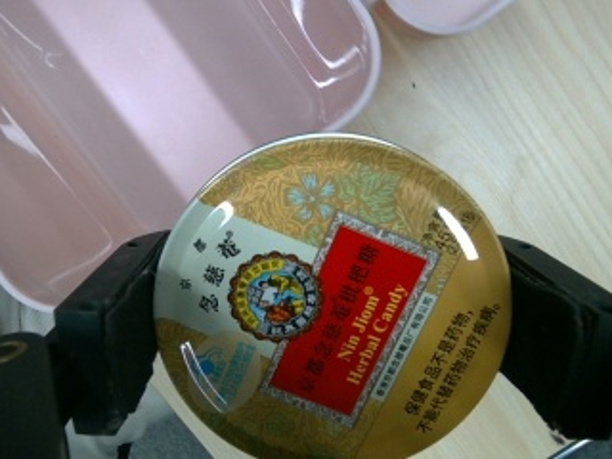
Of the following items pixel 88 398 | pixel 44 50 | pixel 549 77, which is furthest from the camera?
pixel 549 77

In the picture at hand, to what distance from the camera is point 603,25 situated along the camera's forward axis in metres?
0.271

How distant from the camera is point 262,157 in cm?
6.9

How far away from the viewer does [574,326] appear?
0.212ft

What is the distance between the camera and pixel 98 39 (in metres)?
0.248

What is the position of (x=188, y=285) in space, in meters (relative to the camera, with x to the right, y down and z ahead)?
(-0.021, 0.010, 0.072)

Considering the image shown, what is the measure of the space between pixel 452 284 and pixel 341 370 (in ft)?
0.081

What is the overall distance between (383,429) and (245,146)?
212 mm

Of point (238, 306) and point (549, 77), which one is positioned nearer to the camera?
point (238, 306)

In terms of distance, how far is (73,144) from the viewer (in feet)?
0.838

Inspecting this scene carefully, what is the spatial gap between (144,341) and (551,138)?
0.952 ft

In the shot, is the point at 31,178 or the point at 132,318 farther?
the point at 31,178

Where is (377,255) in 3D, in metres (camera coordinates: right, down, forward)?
(0.012, 0.004, 0.072)

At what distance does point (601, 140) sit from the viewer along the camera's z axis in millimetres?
281

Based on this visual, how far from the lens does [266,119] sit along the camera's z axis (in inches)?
10.27

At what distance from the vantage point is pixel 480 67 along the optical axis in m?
0.269

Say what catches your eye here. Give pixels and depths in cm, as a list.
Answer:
- round gold candy tin [333, 297]: 7.3 cm

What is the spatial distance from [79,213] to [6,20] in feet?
0.409
